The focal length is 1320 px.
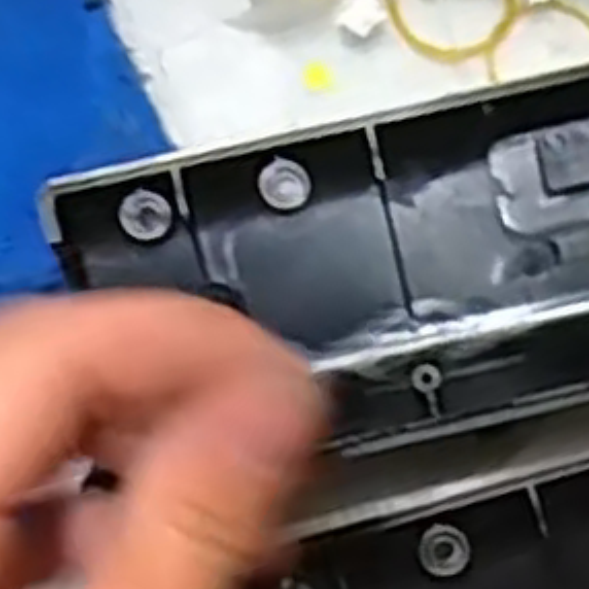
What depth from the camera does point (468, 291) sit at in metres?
0.289

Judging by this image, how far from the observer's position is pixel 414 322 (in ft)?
0.946

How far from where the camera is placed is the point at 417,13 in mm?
319

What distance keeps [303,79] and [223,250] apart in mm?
52

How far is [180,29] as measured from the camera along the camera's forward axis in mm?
320

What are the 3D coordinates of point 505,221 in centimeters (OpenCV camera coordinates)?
(4.6, -1.6, 28.8)

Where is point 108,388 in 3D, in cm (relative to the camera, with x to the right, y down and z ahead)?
(-2.6, 1.3, 19.0)

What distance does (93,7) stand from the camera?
1.048 feet

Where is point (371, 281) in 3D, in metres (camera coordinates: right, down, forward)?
(0.017, -0.003, 0.290)

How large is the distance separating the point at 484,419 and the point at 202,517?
3.22 inches

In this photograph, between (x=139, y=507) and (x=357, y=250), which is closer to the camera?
(x=139, y=507)

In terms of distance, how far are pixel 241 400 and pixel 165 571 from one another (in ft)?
0.087

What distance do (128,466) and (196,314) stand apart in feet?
0.083

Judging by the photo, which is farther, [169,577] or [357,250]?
[357,250]

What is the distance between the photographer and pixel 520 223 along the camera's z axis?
0.944ft

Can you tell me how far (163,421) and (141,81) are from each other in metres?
0.144

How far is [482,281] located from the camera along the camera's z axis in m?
0.289

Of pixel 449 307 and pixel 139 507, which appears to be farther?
pixel 449 307

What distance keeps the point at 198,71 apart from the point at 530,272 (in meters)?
0.093

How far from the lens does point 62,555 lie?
183mm

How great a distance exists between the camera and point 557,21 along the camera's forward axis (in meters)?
0.309
